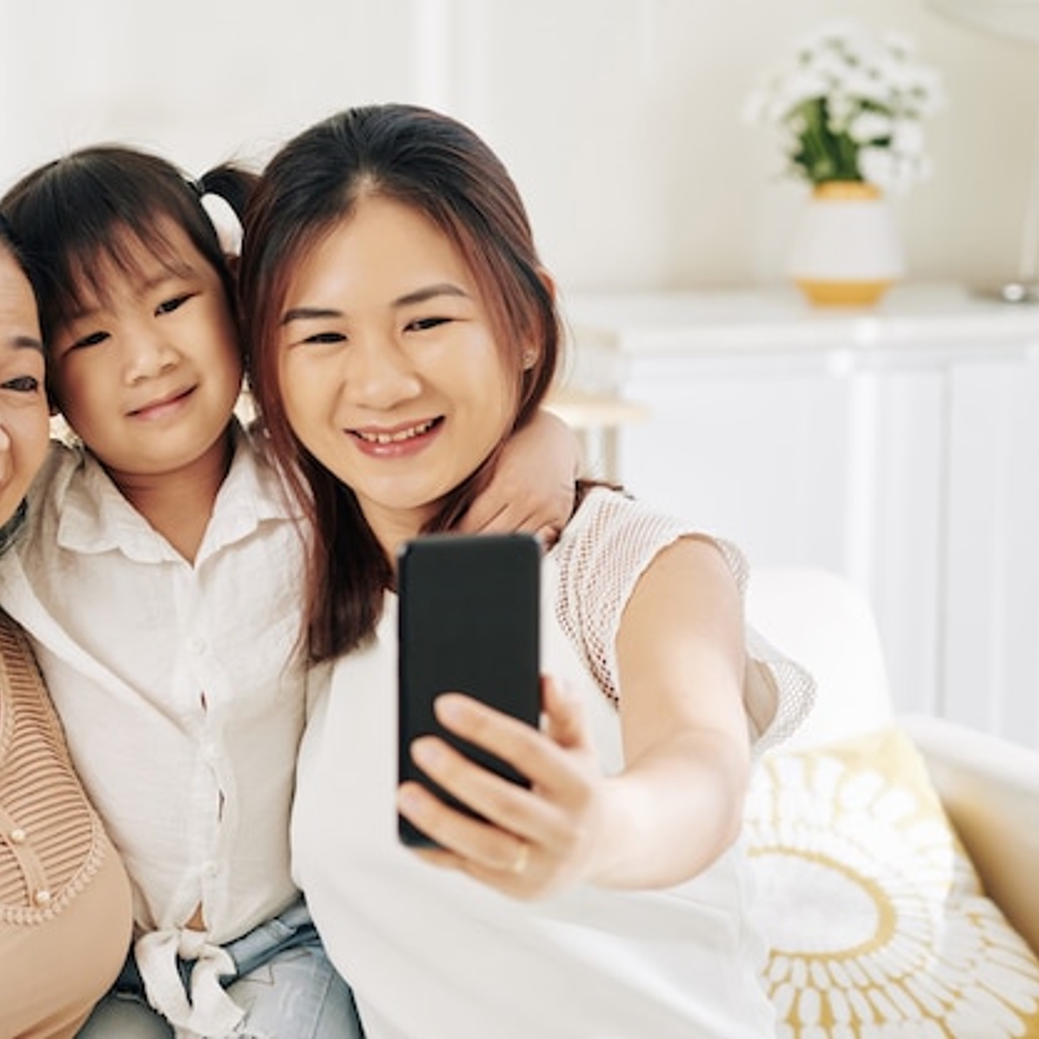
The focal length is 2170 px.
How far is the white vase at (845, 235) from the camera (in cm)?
334.4
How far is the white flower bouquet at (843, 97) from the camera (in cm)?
334.0
